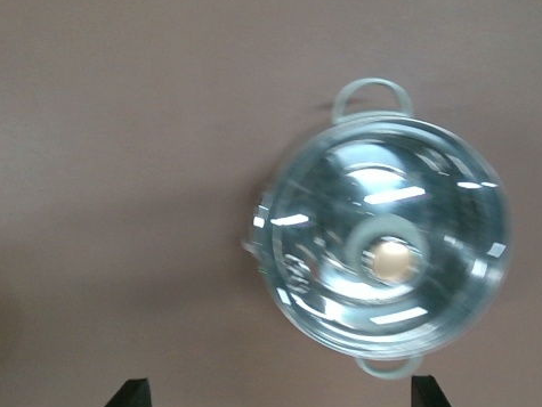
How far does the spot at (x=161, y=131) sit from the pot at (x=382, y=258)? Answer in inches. about 12.5 inches
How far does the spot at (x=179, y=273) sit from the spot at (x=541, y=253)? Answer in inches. about 18.3 inches
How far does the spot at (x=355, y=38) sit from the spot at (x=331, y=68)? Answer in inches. about 1.7 inches
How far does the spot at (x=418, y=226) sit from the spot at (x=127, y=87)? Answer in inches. about 14.9 inches
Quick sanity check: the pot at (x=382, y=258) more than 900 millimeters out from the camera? nope
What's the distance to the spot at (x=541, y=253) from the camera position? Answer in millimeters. about 528 millimeters
